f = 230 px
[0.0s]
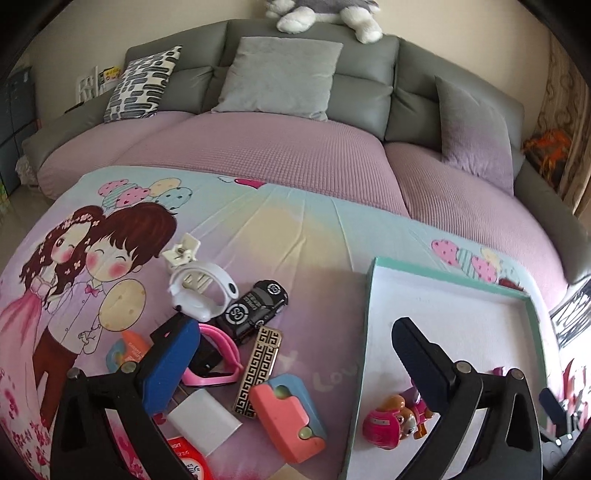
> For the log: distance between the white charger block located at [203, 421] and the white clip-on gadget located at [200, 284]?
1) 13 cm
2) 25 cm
1
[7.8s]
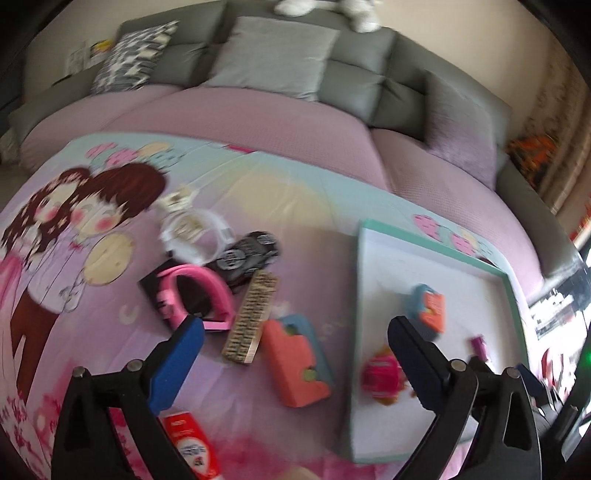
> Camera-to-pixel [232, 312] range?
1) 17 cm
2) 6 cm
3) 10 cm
1
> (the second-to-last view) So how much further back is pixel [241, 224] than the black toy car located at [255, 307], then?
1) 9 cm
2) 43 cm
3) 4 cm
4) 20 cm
1
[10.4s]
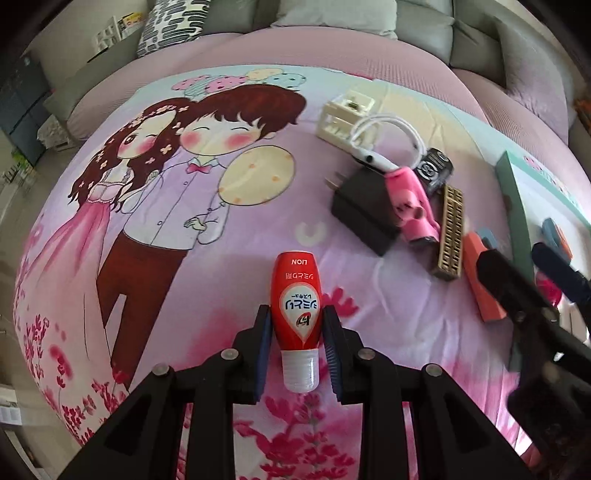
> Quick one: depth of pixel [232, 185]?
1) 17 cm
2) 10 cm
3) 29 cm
1
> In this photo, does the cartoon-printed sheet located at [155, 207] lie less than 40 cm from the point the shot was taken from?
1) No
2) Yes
2
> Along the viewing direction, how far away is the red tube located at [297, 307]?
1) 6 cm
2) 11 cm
2
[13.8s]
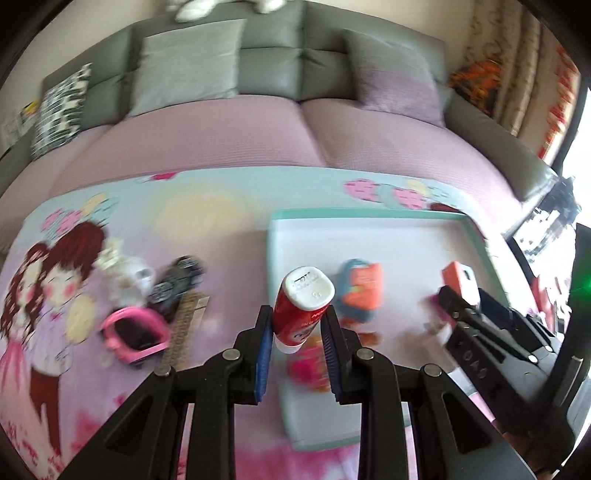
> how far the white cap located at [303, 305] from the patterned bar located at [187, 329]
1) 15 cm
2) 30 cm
1
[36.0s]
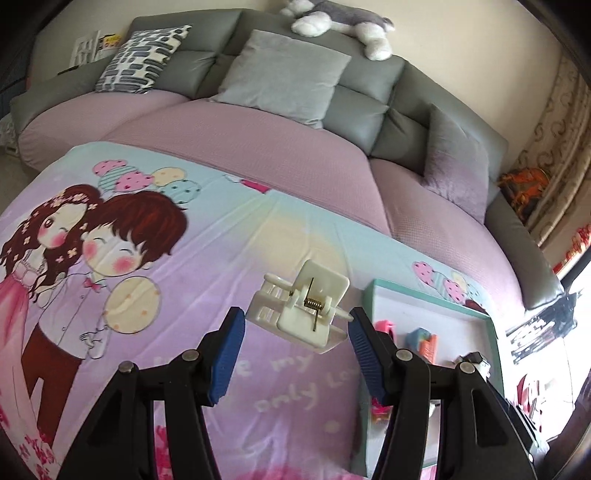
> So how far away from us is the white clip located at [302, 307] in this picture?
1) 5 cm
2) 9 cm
2
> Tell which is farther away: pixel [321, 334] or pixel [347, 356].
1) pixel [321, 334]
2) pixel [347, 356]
2
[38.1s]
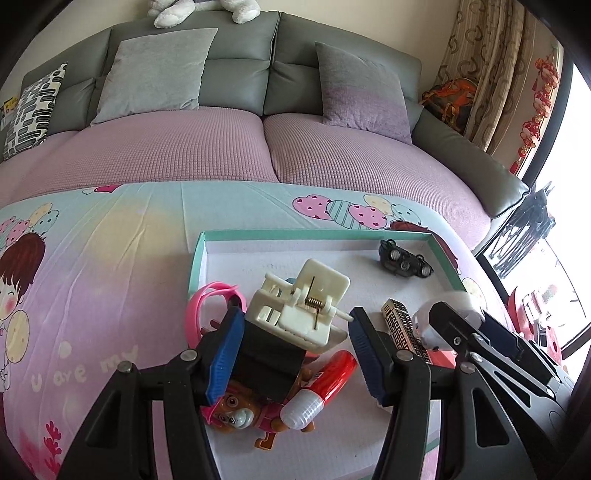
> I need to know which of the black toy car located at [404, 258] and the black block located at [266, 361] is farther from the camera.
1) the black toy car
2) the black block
1
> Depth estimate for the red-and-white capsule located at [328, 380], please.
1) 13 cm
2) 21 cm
1
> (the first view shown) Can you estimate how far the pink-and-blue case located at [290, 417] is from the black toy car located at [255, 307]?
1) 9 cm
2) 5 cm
1
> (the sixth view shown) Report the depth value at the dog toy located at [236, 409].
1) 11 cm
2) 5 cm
1
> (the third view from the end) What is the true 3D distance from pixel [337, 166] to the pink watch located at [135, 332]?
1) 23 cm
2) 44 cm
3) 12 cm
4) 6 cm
2
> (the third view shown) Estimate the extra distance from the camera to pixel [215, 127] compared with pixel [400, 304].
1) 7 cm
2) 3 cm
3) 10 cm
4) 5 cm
1
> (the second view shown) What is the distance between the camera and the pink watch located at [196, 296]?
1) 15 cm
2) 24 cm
1
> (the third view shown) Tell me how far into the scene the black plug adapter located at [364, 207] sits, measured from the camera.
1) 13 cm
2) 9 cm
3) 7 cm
1
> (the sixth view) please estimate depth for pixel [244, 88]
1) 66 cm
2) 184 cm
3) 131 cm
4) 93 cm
1
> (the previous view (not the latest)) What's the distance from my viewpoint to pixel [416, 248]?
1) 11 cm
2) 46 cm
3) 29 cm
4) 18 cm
2
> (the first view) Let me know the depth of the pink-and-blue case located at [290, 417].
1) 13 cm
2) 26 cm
1
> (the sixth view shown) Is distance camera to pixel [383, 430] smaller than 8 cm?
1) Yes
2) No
2
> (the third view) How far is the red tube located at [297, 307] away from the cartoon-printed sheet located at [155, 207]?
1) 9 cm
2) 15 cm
2
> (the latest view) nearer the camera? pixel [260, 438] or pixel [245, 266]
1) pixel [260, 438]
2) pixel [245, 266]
1
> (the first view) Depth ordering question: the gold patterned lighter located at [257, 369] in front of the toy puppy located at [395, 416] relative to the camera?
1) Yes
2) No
2
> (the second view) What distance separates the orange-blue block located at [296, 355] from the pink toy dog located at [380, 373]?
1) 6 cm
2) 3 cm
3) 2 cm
1
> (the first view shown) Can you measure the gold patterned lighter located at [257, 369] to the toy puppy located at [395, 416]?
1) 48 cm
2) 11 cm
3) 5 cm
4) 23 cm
2
